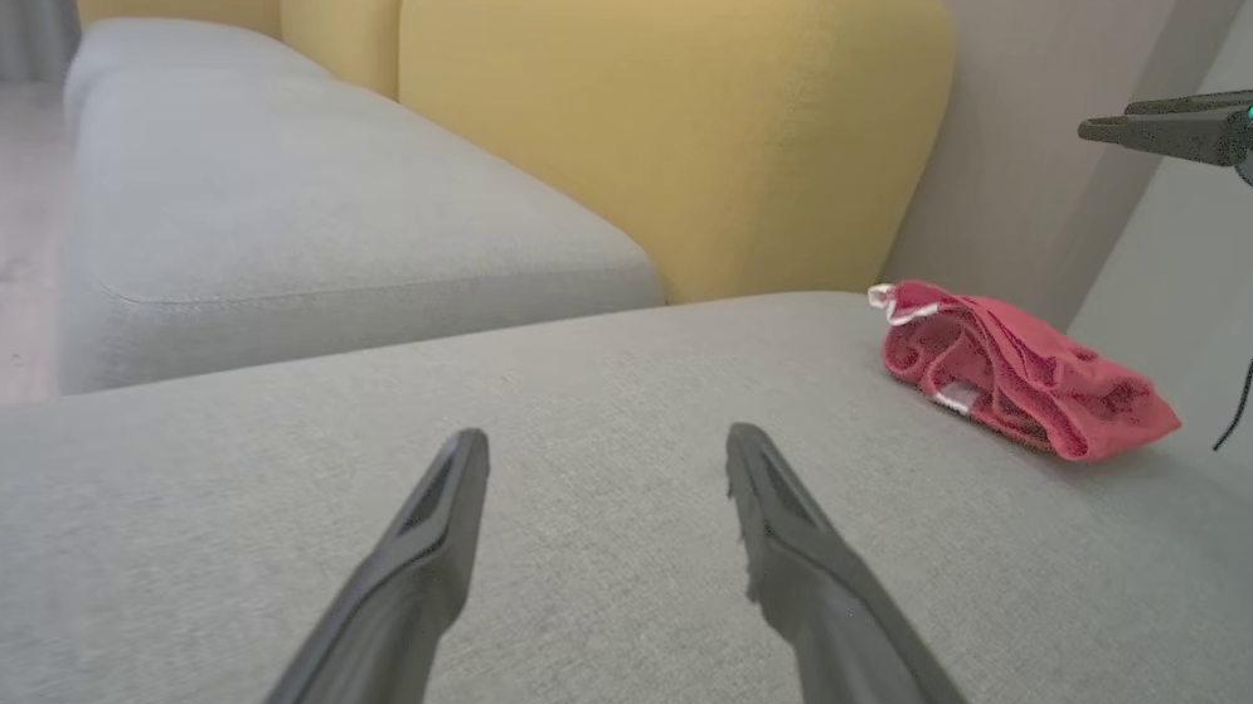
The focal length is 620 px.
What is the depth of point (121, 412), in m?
0.268
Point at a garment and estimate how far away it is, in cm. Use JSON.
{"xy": [991, 363], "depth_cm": 36.8}
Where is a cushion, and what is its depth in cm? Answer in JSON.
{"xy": [79, 556], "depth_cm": 19.1}
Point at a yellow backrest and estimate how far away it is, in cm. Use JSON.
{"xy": [700, 79], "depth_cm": 68.8}
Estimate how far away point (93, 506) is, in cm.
21.1
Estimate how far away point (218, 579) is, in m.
0.191
